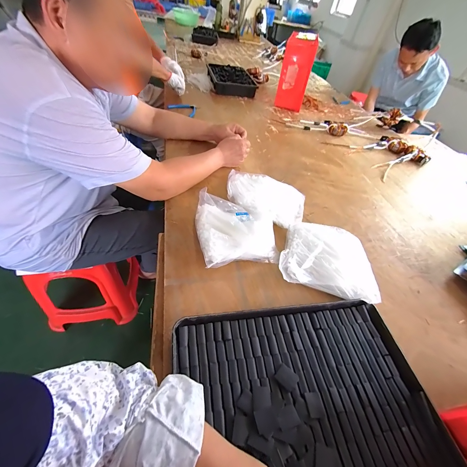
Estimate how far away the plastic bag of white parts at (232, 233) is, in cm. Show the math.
Edges: (195, 228), (273, 228)
Real size: about 18.7 cm
Apparent size = 273 - 195 = 78 px
Focal length: about 240 px
Distance from the camera = focal length * real size / apparent size = 240 * 18.7 / 78 = 57.5 cm
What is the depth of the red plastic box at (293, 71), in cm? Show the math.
Edges: (305, 32), (286, 109)
Real size: about 40.5 cm
Apparent size = sqrt((305 - 286)^2 + (109 - 32)^2) = 79 px
Distance from the camera = focal length * real size / apparent size = 240 * 40.5 / 79 = 123.0 cm
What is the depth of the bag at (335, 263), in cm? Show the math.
Edges: (278, 262), (380, 294)
Real size: about 24.5 cm
Apparent size = sqrt((380 - 278)^2 + (294 - 262)^2) = 107 px
Distance from the camera = focal length * real size / apparent size = 240 * 24.5 / 107 = 55.0 cm
